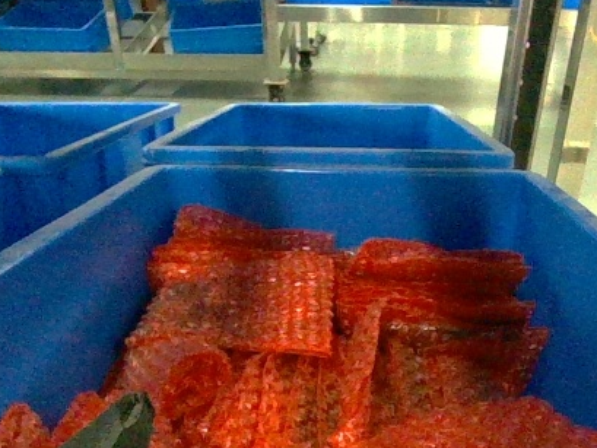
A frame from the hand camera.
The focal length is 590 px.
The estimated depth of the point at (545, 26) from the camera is 72.9 centimetres.
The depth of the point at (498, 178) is 51.0 centimetres.
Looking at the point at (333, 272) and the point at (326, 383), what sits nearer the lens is the point at (326, 383).
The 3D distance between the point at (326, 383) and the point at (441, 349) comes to 10.3 centimetres.
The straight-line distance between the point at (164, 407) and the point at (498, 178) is 34.8 centimetres.
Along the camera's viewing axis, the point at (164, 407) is 30.7 centimetres out.
